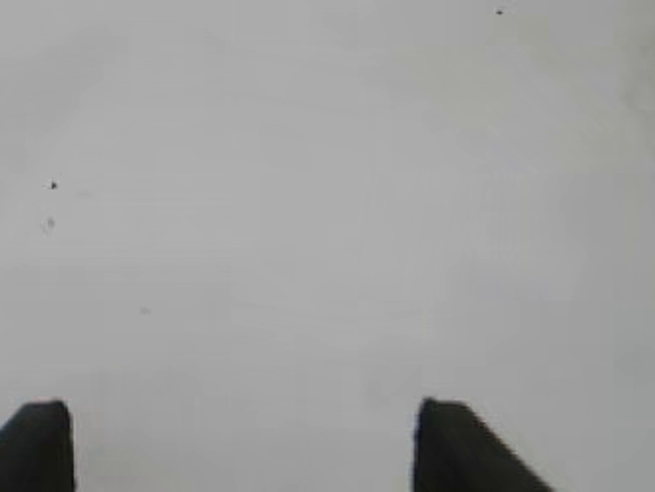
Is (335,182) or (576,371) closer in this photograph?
(576,371)

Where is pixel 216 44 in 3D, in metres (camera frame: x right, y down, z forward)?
(-0.054, -0.097, 0.493)

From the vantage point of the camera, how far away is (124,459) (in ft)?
1.22

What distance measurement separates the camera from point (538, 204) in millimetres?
439

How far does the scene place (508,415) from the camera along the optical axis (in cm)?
38.4

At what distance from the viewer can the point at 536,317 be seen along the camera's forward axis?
0.41 meters

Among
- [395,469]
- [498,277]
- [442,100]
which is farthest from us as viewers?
[442,100]

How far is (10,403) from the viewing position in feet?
1.26

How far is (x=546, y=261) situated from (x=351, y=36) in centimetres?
15.0

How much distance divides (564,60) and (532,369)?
16.4 centimetres

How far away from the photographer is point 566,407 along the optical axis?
0.39m

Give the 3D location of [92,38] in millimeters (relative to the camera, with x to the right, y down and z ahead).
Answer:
(-114, -101, 494)

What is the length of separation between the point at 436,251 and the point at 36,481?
332 millimetres

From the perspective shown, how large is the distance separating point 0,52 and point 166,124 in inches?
3.79

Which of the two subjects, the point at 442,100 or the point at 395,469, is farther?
the point at 442,100

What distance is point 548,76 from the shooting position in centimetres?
48.1

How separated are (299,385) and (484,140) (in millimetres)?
144

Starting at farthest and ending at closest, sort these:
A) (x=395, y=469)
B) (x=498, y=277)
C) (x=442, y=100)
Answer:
(x=442, y=100) → (x=498, y=277) → (x=395, y=469)

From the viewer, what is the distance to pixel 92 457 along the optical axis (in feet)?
1.22

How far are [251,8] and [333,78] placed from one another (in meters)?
0.06

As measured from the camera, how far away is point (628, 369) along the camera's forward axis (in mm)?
395

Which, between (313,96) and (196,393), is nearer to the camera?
(196,393)

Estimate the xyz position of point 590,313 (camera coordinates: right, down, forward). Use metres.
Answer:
(0.101, 0.026, 0.409)
